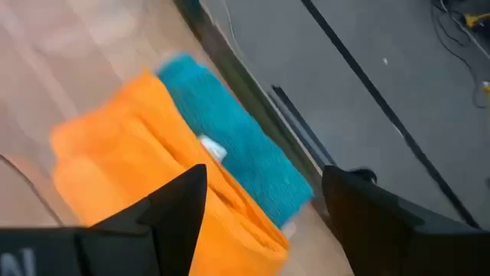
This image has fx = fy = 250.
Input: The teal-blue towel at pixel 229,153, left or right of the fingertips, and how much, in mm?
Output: left 23 millimetres
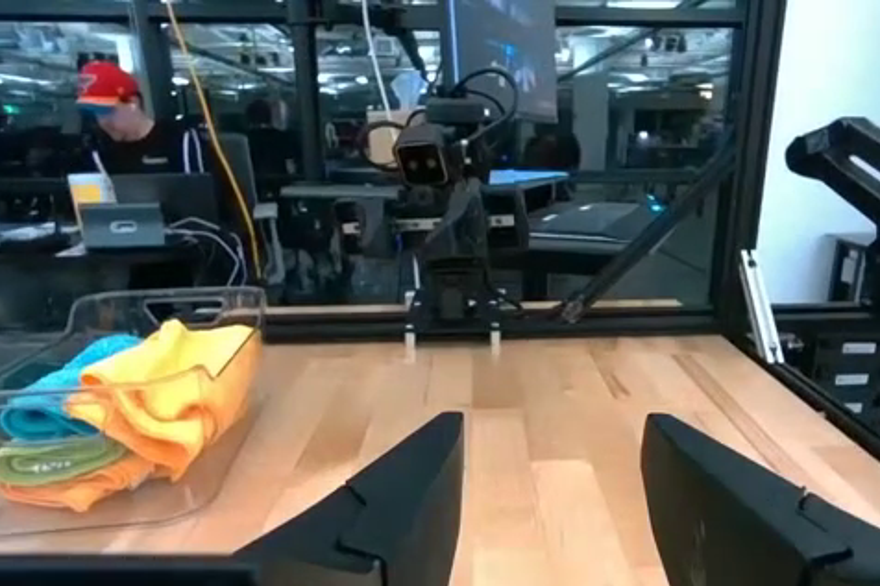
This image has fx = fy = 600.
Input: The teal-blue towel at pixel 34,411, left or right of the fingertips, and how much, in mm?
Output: left 312 millimetres
